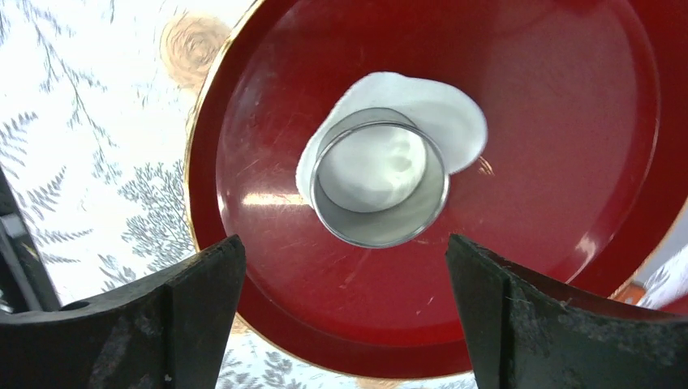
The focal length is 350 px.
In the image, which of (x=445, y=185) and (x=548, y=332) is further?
(x=445, y=185)

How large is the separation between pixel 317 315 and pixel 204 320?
0.169m

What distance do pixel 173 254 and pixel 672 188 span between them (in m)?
0.321

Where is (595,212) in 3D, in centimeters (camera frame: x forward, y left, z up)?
(24.5, -17.5, -1.0)

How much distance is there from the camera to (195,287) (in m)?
0.100

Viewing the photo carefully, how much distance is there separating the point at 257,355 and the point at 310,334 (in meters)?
0.054

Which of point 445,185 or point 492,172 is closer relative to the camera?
point 445,185

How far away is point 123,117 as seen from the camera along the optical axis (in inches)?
7.41

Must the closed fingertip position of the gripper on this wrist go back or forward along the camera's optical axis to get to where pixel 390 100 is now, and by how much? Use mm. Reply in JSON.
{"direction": "forward", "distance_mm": 35}

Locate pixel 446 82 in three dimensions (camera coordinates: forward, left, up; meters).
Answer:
(0.193, -0.055, 0.064)

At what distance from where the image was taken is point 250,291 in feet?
0.785

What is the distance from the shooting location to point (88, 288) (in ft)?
0.779

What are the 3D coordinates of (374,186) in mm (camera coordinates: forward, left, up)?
(212, -16, 7)

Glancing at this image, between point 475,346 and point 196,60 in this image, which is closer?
point 475,346

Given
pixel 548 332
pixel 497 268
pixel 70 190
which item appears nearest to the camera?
pixel 548 332

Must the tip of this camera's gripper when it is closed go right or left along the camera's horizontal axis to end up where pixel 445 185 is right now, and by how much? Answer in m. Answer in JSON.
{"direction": "right", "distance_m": 0.050}

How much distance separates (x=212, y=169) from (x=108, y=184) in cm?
6.5

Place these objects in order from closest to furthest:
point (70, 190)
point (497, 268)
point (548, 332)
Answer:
1. point (548, 332)
2. point (497, 268)
3. point (70, 190)

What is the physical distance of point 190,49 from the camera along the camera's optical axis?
0.176 metres

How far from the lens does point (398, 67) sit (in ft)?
0.614

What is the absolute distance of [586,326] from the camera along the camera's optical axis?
0.204ft

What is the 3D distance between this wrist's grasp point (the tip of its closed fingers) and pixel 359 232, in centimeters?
4.9

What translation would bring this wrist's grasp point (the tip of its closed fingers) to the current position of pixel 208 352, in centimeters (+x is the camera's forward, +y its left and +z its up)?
(-3.9, 4.3, -3.0)

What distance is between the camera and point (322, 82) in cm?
18.7

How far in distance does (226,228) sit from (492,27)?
191mm

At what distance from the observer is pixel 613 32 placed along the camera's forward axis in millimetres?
188
